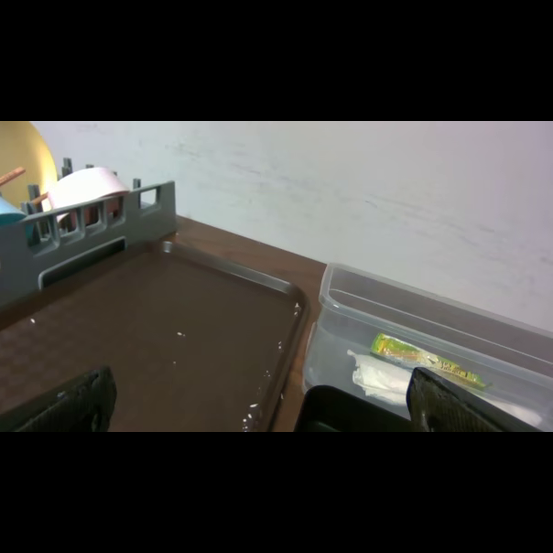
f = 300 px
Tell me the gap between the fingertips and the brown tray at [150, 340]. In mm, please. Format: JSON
{"answer_mm": 263}
